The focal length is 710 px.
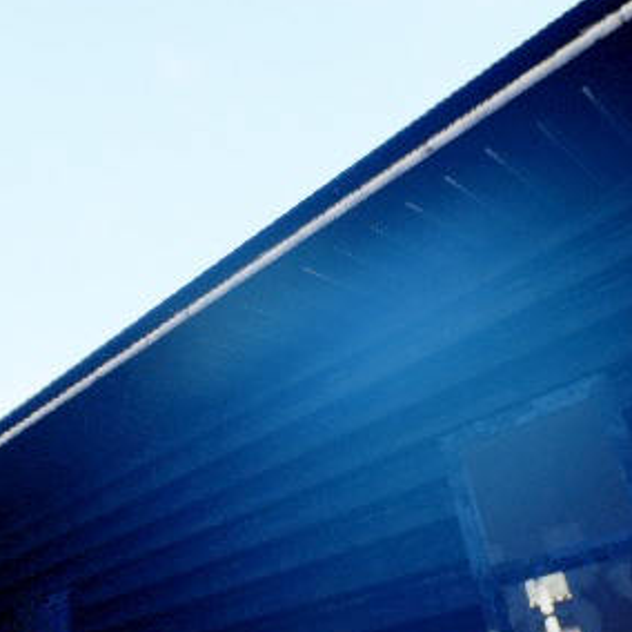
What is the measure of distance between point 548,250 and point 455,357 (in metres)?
0.81

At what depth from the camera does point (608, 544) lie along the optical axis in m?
3.40

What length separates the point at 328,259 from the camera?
397 cm

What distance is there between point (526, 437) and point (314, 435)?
10.5 feet

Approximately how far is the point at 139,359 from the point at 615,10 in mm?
3137

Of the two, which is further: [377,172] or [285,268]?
[285,268]

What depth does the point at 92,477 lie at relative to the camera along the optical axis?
657 cm

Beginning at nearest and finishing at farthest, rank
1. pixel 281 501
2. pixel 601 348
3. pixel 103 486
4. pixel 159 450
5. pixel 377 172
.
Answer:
pixel 377 172 → pixel 601 348 → pixel 281 501 → pixel 159 450 → pixel 103 486

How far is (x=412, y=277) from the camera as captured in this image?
14.2 ft

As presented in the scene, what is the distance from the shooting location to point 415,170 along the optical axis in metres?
3.17

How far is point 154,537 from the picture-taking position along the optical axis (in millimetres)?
5751

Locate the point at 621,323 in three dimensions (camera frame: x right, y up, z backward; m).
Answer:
(1.55, -0.04, -3.60)

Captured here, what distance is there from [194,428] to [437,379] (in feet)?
7.53

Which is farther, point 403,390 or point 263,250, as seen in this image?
point 403,390

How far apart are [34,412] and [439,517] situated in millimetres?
2867

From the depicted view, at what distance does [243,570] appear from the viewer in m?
5.00

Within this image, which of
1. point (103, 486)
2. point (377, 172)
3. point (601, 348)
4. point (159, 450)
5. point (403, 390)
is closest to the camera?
point (377, 172)

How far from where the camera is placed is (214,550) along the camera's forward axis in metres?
5.24

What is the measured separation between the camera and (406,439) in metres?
4.32

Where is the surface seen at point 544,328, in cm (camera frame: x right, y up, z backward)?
(124, -7, -388)

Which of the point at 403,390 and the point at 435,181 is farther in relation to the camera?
the point at 403,390

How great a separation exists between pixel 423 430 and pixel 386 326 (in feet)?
2.45

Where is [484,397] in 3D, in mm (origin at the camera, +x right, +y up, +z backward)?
(951, -460, -4031)
